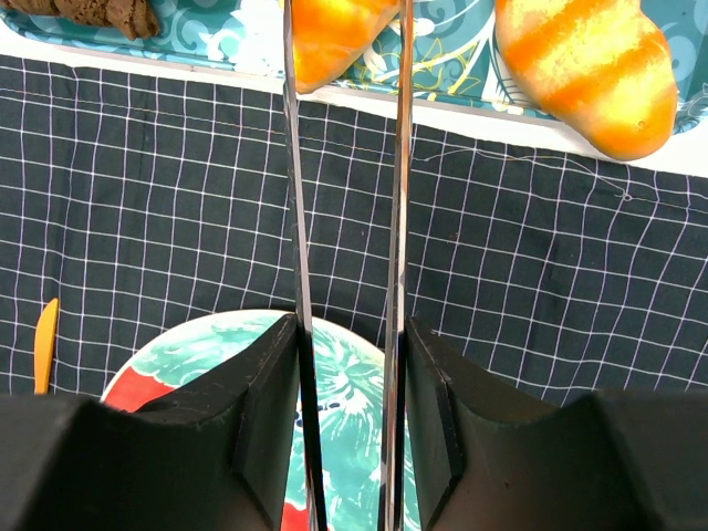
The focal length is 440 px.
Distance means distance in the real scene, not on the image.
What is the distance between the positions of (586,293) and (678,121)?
0.10m

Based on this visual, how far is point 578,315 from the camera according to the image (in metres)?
0.24

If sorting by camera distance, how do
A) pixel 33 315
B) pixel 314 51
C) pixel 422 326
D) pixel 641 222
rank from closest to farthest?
pixel 422 326 → pixel 314 51 → pixel 641 222 → pixel 33 315

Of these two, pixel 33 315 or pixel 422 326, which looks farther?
pixel 33 315

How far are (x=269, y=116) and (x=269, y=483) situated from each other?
0.20 m

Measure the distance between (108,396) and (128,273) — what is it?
0.07 m

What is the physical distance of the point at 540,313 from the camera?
241 millimetres

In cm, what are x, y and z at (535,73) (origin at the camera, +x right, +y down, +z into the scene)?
(8.4, -8.6, 19.4)

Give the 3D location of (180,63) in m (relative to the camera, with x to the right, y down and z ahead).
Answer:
(-0.094, -0.111, 0.240)

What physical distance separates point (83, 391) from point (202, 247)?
0.12 meters

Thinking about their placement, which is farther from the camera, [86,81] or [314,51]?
[86,81]

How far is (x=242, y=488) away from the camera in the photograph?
74 millimetres

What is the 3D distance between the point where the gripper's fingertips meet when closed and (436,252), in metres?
0.11

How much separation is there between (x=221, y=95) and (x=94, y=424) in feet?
0.77

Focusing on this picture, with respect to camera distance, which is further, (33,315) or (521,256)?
(33,315)

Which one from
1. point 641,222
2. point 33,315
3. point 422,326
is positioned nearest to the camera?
point 422,326

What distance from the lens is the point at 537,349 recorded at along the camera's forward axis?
0.24 meters

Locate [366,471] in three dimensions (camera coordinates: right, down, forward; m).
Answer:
(0.010, 0.123, 0.257)

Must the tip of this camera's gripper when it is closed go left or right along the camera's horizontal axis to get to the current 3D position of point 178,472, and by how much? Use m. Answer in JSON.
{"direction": "left", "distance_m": 0.021}

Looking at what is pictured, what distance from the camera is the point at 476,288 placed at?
24.3 cm

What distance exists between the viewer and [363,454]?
0.26 meters

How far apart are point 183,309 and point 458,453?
227mm

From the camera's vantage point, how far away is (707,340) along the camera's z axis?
236 millimetres

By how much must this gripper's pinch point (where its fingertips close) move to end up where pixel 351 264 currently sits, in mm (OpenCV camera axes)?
(1, -20, 100)

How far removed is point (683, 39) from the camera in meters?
0.22

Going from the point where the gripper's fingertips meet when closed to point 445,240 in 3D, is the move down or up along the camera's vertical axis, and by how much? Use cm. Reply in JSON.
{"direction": "up", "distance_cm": 3.4}

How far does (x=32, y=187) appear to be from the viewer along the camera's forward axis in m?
0.26
